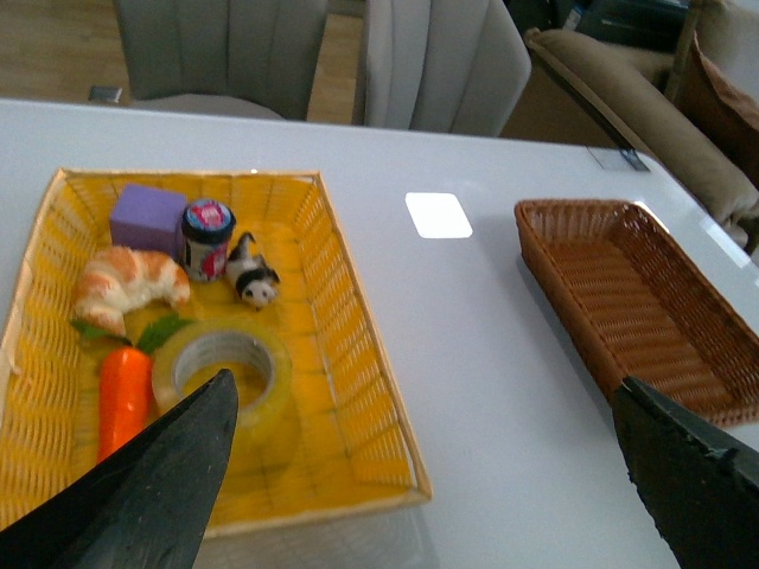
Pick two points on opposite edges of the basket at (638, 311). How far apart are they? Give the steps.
True size ~ 34.3 cm
Edge pixels: (538, 200), (731, 425)
Size in the image = sqrt((731 - 538)**2 + (425 - 200)**2) = 296 px
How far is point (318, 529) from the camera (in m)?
0.38
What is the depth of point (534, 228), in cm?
65.6
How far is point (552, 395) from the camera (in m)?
0.53
